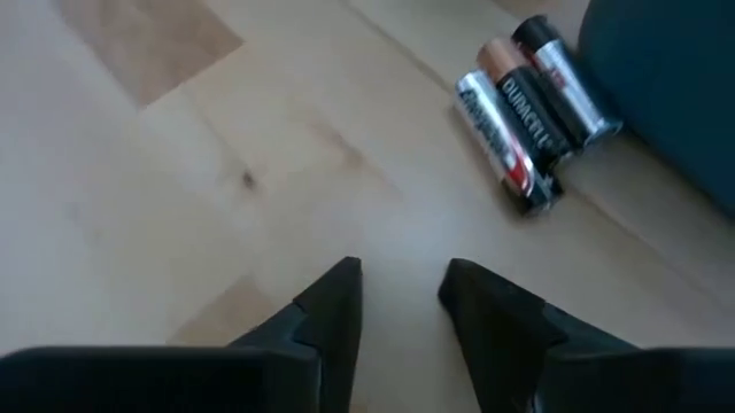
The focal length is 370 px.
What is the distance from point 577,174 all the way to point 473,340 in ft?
0.209

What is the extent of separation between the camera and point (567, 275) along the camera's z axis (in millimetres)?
108

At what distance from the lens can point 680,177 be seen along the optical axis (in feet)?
0.385

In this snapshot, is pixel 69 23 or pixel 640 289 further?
pixel 69 23

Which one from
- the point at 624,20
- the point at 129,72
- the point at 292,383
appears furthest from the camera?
the point at 129,72

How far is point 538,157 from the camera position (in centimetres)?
10.8

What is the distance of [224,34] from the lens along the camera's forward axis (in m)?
0.130

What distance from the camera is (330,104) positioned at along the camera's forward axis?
12.2 cm

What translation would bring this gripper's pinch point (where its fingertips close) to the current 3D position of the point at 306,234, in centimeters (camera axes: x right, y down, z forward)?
(-3.0, -1.2, 0.1)

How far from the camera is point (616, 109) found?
11.0cm

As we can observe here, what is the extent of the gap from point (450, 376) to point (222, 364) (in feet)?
0.264

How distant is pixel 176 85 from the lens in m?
0.123

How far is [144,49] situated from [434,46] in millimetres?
100

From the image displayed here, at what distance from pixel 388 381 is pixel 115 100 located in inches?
4.80

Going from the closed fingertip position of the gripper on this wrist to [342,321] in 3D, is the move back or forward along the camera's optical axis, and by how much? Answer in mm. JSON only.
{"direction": "back", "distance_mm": 35}

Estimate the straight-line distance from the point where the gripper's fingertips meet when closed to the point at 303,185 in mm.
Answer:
41

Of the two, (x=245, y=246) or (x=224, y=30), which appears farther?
(x=224, y=30)

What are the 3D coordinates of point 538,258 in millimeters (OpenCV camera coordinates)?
(49, 14, 109)

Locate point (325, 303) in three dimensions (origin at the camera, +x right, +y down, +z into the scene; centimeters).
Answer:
(-0.9, 1.8, 7.4)

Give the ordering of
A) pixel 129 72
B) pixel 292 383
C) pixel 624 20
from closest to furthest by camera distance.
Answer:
pixel 292 383, pixel 624 20, pixel 129 72

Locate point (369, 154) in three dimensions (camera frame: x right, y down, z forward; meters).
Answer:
(-0.001, -0.018, 0.118)

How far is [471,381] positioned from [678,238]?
0.076m

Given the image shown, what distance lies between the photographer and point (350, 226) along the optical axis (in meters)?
0.111

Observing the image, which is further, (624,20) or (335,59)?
(335,59)

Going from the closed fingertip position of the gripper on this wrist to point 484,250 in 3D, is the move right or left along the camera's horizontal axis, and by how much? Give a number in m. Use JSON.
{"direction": "right", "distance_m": 0.023}

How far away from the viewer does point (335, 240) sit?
0.360 ft

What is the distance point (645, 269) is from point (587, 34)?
7.3cm
